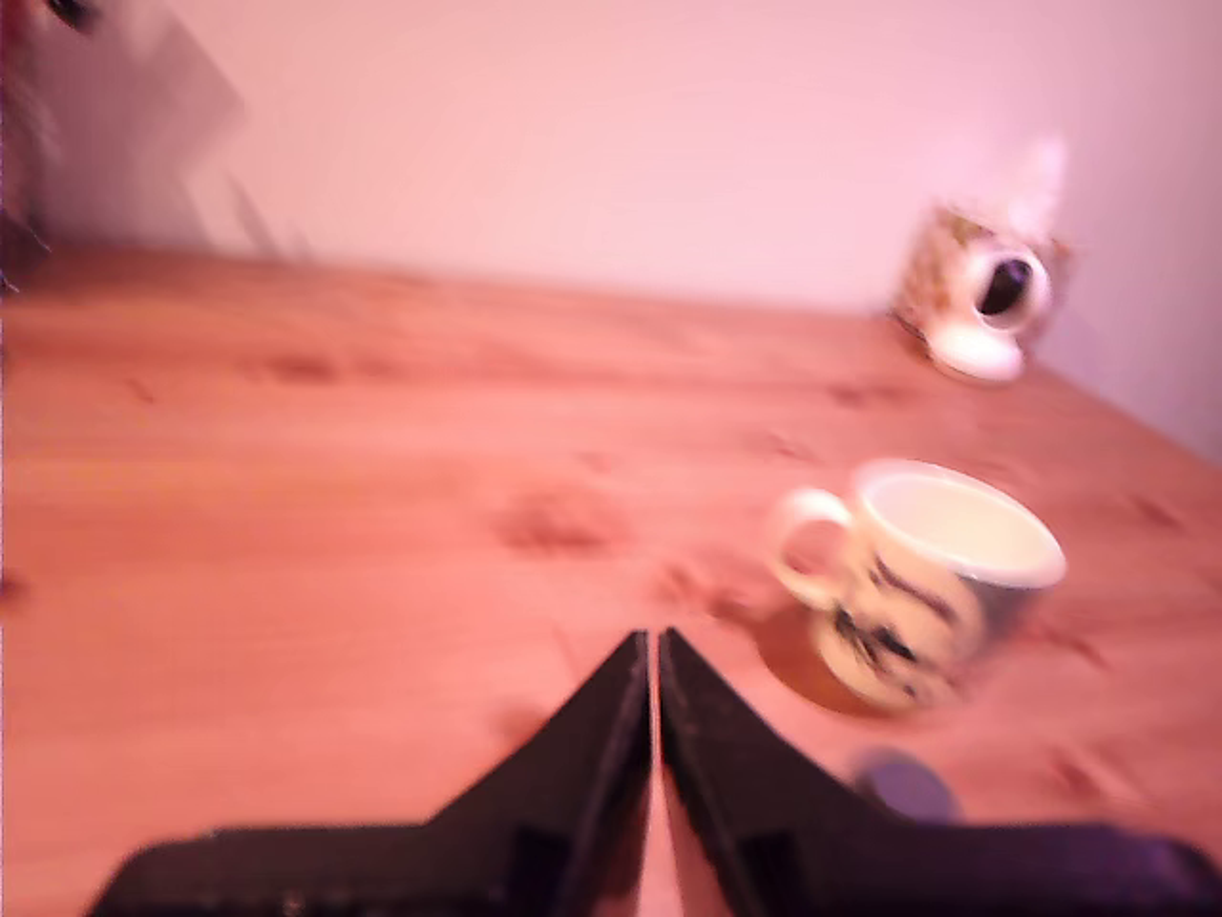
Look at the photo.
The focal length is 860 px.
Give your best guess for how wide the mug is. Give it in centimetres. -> 9.5 cm
